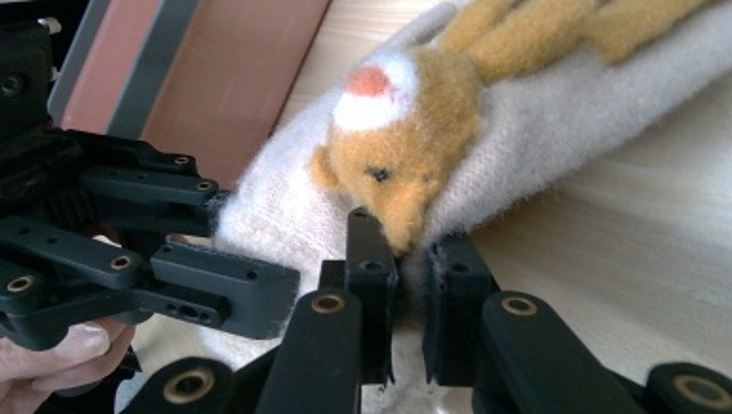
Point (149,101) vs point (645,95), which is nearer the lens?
point (645,95)
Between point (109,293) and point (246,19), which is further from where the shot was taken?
point (246,19)
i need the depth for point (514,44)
about 8.9 centimetres
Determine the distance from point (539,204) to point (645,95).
about 6.0 centimetres
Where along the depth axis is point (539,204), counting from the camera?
about 14.5 centimetres
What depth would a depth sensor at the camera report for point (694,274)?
about 11.3 centimetres
